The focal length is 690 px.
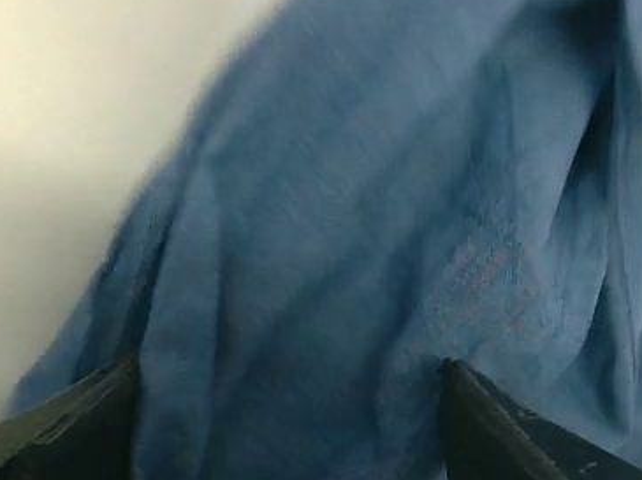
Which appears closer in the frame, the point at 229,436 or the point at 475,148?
the point at 229,436

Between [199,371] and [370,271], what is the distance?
52 mm

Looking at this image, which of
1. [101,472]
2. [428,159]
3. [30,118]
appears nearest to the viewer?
[101,472]

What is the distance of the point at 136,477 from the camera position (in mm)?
140

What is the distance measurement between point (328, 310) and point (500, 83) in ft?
0.273

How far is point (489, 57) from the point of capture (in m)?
0.198

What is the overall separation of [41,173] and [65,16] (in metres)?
0.052

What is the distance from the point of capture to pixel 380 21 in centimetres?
18.7

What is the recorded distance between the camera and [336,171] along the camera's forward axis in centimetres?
17.8

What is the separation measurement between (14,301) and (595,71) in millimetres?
194

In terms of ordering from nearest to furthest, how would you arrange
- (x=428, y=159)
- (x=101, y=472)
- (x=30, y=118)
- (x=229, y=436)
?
1. (x=101, y=472)
2. (x=229, y=436)
3. (x=428, y=159)
4. (x=30, y=118)

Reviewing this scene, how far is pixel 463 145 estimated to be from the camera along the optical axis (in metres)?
0.193

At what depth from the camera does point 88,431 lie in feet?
0.351

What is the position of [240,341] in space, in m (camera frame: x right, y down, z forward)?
(-0.019, 0.025, 0.164)

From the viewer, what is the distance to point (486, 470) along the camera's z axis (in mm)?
106

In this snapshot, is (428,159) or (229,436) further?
(428,159)

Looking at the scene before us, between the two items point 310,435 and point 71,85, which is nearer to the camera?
point 310,435

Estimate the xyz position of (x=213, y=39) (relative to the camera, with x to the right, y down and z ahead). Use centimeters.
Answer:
(-3.9, -7.2, 25.3)

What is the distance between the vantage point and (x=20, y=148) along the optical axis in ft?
0.726

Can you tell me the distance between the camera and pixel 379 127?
183 mm

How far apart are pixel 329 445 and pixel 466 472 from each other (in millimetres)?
54

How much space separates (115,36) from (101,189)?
51 millimetres

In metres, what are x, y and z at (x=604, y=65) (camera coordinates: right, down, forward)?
(0.085, -0.052, 0.208)
